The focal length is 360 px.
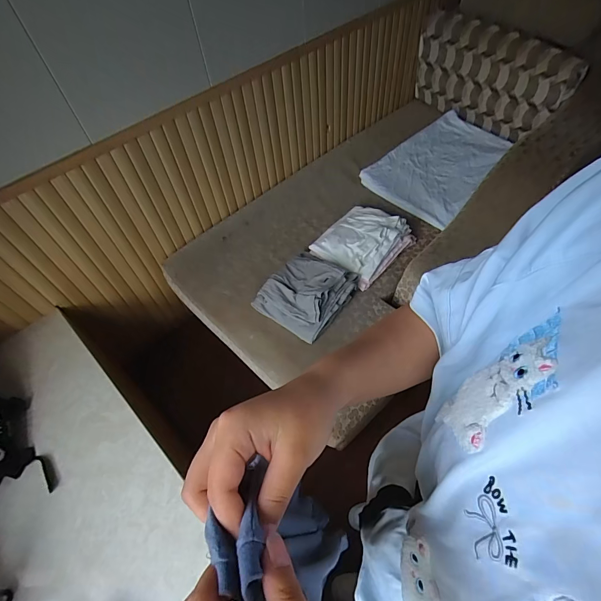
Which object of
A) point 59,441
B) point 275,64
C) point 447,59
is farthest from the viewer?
point 447,59

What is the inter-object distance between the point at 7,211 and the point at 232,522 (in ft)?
3.773

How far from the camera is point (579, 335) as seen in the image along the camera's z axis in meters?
0.195

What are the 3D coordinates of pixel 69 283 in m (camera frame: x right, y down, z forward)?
(-0.775, -0.050, 1.246)

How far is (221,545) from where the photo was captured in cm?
17.7

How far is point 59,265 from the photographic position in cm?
118.4

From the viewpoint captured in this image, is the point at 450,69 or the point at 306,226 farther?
the point at 450,69

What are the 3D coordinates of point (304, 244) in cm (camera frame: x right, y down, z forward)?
(1.7, -20.6, 140.6)

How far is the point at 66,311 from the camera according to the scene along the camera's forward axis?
129.2cm

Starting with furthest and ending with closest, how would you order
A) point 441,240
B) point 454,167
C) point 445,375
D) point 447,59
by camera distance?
point 447,59, point 454,167, point 441,240, point 445,375

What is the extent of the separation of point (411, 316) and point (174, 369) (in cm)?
148.1

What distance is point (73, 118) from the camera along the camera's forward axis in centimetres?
99.6

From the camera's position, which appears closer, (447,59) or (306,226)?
(306,226)

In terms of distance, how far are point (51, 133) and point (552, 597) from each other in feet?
4.141

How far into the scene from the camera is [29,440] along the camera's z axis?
959mm

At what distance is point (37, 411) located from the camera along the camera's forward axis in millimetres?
1010

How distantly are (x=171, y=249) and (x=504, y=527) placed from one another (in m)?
1.449

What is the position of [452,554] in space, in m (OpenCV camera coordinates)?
(0.098, 0.165, 0.218)

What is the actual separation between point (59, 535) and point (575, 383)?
1072 millimetres

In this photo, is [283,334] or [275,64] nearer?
[283,334]

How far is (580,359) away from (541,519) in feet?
0.285

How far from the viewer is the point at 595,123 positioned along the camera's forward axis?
4.497 ft

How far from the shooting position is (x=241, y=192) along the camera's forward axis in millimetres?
1555
